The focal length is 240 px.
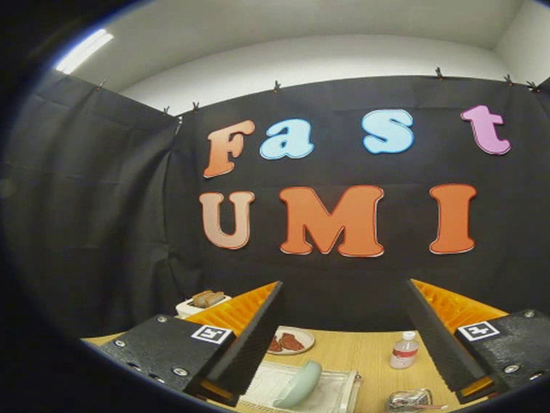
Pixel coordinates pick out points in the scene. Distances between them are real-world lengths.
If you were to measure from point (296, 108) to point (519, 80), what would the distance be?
169.4 cm

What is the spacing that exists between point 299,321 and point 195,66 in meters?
2.119

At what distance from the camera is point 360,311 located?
65.4 centimetres

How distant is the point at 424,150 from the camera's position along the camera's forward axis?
61.7cm

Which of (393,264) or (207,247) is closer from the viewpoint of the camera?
(393,264)

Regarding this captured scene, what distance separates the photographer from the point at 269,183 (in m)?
0.843

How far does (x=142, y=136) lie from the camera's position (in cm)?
97.0

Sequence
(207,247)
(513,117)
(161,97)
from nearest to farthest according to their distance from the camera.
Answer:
(513,117) < (207,247) < (161,97)

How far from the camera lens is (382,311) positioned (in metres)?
0.624

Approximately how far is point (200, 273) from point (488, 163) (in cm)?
121.4

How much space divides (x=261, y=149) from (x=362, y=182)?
0.404 m

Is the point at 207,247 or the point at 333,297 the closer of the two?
the point at 333,297

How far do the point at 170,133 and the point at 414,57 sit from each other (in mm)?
1544

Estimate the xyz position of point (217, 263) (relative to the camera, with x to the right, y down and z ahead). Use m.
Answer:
(-0.244, 0.258, 0.935)

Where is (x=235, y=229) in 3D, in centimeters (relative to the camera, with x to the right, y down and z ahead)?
(-15.2, 9.8, 89.7)

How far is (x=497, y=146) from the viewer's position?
500mm

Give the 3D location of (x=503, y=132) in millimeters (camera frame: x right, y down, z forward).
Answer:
(742, -296, 485)

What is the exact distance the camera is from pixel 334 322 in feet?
2.254

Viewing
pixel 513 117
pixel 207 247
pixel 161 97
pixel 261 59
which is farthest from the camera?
pixel 161 97

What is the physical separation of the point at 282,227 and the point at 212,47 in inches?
70.09

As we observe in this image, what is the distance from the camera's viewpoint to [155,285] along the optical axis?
0.998m

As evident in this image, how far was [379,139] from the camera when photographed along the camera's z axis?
26.90 inches
